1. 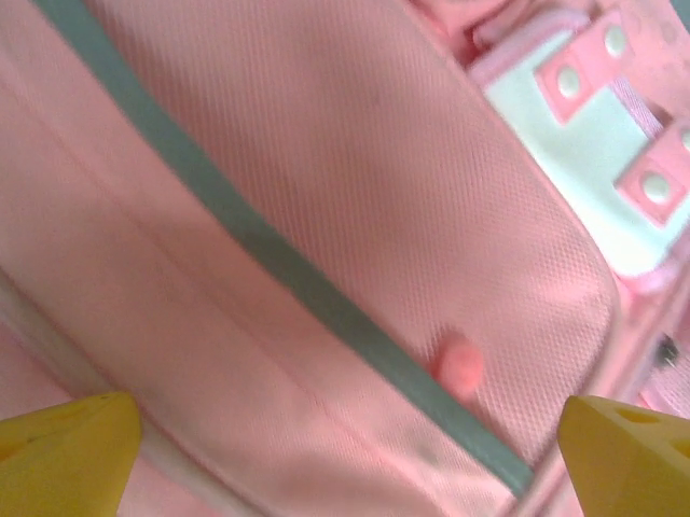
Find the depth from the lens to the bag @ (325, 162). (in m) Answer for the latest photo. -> 0.128
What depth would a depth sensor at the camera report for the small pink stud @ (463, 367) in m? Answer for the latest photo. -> 0.133
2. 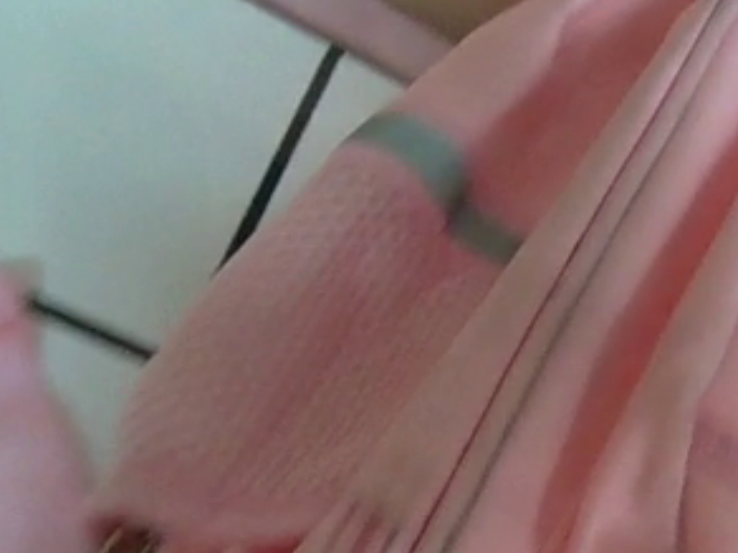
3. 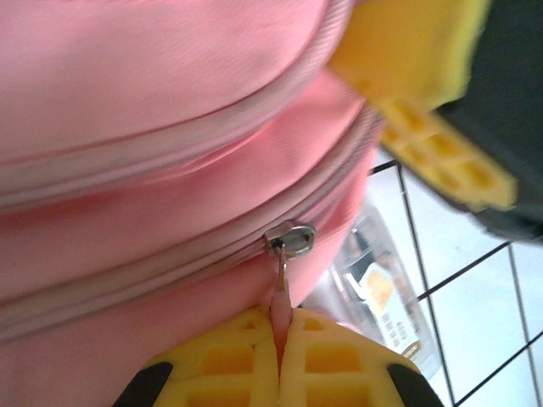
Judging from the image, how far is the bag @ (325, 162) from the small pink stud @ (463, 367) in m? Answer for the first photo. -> 0.077
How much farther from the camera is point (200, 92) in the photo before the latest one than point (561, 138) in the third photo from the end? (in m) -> 0.078
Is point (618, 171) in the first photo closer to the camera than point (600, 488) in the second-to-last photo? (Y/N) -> N.
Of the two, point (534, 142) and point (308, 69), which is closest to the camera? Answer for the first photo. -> point (308, 69)
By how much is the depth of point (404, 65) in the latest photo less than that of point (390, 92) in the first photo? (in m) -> 0.063
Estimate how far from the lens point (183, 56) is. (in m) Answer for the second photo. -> 0.249
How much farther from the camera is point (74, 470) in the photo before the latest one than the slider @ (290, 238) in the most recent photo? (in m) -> 0.107
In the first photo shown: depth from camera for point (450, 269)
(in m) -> 0.138
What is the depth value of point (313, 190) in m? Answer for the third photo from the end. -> 0.125
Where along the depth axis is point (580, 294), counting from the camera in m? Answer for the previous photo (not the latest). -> 0.164
